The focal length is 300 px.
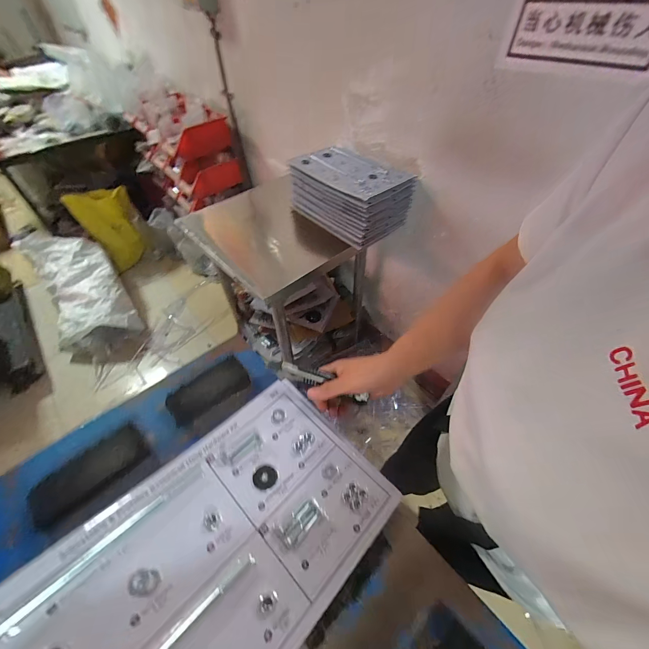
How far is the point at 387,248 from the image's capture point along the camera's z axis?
1.228 m

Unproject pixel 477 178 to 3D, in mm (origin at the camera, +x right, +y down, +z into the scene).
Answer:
(489, -468, 961)

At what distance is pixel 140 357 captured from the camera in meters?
1.778

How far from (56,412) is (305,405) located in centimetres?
205.8

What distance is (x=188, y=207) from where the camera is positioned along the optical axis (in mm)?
2151

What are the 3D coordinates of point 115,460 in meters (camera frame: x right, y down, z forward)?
(-0.305, 0.200, 0.439)

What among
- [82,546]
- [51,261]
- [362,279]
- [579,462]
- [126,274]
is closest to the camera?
[579,462]

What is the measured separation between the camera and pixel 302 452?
1.396 feet

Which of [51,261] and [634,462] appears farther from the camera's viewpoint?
[51,261]

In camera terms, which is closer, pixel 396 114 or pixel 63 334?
pixel 396 114

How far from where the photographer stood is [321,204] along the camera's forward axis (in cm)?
110.4

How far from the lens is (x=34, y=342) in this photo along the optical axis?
6.310 ft

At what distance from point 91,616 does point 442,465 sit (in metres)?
0.466

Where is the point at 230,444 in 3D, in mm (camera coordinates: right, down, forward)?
(-132, 169, 424)

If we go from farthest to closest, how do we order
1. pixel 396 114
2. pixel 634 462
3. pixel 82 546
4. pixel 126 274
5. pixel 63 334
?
1. pixel 126 274
2. pixel 63 334
3. pixel 396 114
4. pixel 82 546
5. pixel 634 462

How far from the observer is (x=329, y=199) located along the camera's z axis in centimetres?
106.2

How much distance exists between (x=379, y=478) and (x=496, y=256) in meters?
0.344

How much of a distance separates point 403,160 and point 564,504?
1177 mm

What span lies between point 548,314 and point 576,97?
0.949m

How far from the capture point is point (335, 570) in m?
0.344

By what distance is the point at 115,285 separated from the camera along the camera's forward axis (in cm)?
192.9

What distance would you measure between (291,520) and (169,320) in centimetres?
186.0

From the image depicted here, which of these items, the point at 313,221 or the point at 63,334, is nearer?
the point at 313,221
